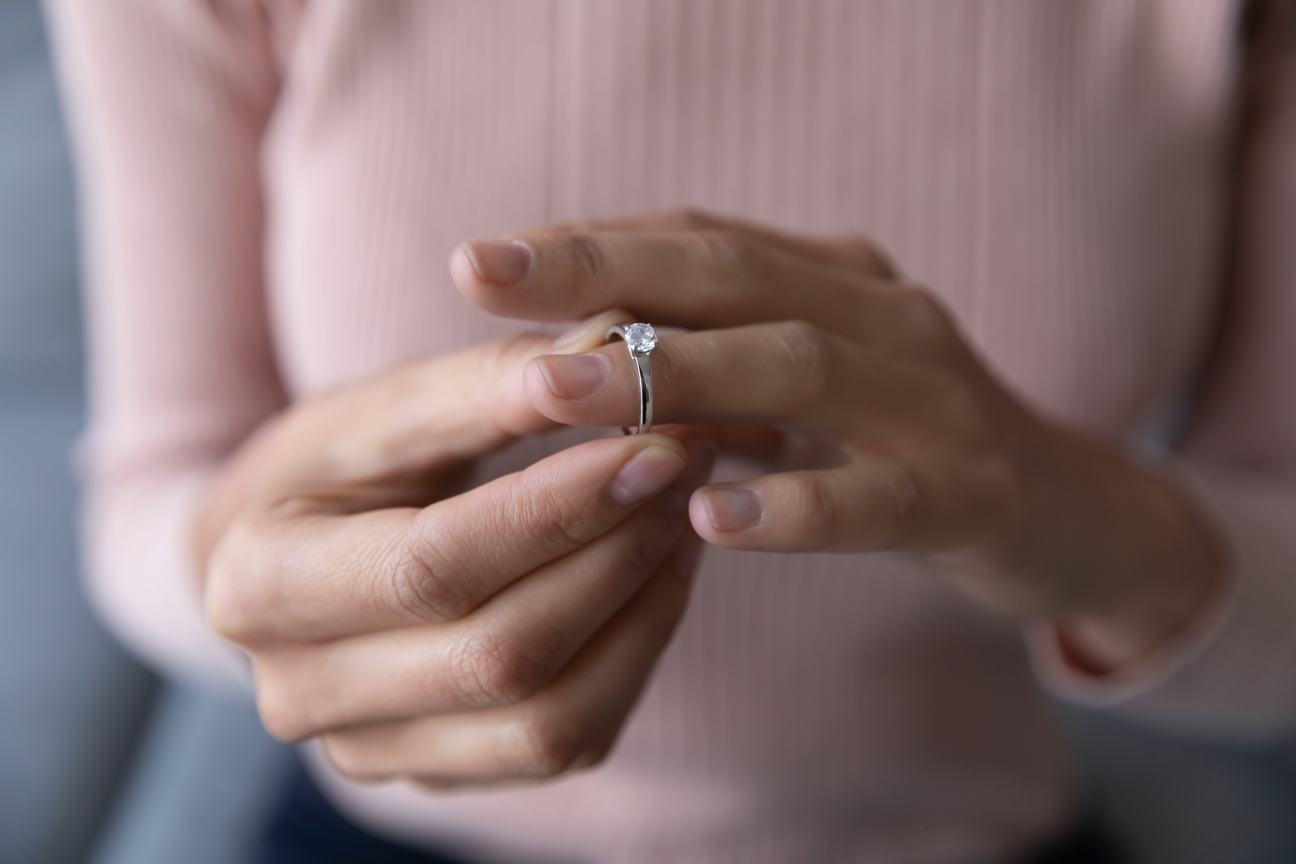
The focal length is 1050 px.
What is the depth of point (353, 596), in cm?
22.4
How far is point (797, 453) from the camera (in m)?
0.278
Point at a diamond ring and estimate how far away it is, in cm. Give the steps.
Location: (643, 363)
Opposite edges: (634, 324), (647, 431)
Span in pixels = sqrt((647 - 634)^2 + (431 - 324)^2) = 108 px
True span: about 2.1 cm
Distance from the camera = focal length * true span / span in pixels = 1050 * 2.1 / 108 = 20.4 cm
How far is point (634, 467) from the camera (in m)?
0.204
